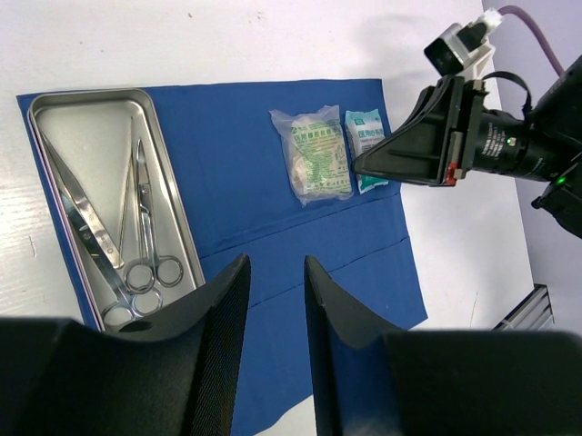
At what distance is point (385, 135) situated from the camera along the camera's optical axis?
500 millimetres

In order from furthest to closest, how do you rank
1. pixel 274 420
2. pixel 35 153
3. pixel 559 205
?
pixel 274 420 → pixel 559 205 → pixel 35 153

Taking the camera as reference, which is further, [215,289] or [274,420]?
[274,420]

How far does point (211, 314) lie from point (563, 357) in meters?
0.068

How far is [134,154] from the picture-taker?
31.4 cm

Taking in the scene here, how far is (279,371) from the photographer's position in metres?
0.390

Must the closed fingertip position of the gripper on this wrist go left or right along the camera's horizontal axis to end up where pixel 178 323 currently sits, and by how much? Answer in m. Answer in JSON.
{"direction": "left", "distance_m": 0.018}

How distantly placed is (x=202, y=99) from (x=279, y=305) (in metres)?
0.231

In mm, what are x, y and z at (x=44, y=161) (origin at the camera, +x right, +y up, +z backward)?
(-188, 45, -270)

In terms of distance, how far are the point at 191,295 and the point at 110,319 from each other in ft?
0.798

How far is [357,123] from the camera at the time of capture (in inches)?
17.47

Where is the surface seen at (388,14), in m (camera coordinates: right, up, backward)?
(0.145, 0.303, -0.518)

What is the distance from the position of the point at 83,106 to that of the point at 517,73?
768 millimetres

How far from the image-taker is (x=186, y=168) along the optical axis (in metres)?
0.342

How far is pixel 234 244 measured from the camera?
1.200 ft

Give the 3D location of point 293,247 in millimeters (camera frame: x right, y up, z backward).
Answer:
(4, -31, -407)

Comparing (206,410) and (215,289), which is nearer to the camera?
(206,410)

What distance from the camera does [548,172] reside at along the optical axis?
0.345m

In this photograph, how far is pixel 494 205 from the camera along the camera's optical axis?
0.670m

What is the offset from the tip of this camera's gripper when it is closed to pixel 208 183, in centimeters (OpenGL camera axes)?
(-7.5, 5.5, -20.4)

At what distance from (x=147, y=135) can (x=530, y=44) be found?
2.383ft

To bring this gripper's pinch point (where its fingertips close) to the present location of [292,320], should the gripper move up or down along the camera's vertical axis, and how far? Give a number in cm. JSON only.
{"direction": "down", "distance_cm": 9.5}

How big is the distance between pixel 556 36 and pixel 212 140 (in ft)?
2.206

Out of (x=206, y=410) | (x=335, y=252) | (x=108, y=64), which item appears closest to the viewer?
(x=206, y=410)

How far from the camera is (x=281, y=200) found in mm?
400

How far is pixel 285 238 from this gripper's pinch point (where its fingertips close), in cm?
25.2
